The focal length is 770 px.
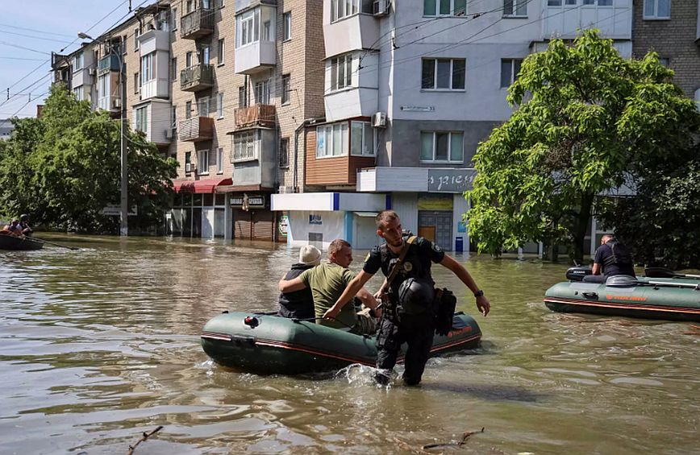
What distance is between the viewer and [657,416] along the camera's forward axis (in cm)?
683

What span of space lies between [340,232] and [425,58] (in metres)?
8.70

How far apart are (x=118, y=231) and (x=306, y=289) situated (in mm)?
41016

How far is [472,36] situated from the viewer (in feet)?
108

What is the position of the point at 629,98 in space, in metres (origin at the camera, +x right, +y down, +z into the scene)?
(8.52, -3.94, 23.53)

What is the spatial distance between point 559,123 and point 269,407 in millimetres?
19946

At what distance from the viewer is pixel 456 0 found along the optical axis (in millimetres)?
33562

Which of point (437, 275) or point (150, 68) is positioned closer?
point (437, 275)

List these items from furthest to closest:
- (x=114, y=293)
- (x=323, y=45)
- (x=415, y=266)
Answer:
(x=323, y=45) → (x=114, y=293) → (x=415, y=266)

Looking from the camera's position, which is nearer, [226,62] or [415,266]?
[415,266]

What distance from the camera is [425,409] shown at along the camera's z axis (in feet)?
22.5

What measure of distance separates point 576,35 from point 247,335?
27.2m

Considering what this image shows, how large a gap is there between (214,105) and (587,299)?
3599 centimetres

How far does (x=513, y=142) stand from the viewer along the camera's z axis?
25422mm

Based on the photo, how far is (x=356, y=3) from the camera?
34562 millimetres

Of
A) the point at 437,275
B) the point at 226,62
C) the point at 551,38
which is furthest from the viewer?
the point at 226,62

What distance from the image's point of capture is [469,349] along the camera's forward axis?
9961 millimetres

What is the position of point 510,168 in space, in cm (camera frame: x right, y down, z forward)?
(519, -190, 2491)

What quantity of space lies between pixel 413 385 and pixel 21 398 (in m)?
3.64

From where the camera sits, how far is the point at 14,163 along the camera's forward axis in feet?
165

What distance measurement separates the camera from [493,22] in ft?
108

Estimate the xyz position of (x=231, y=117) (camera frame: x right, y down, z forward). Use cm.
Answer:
(-684, -631, 4438)
